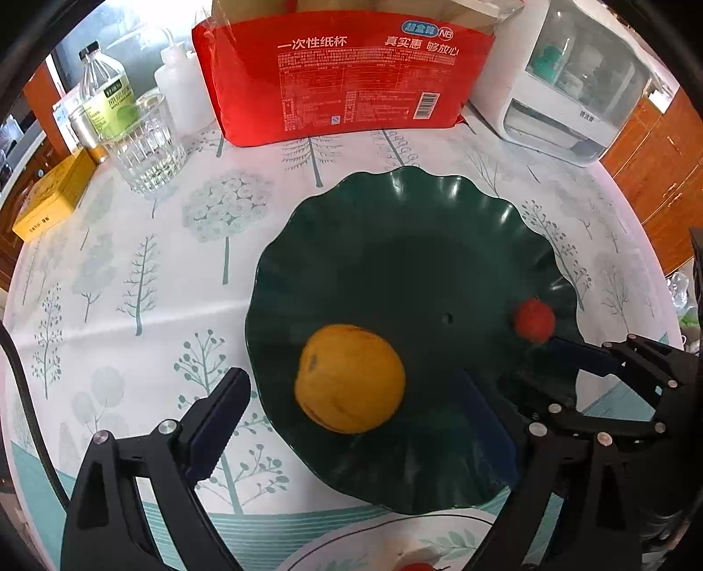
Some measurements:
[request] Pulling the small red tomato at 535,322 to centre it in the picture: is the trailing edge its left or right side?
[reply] Right.
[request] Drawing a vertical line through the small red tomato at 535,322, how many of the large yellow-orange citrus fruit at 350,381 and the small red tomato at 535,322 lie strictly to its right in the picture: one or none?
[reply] None.
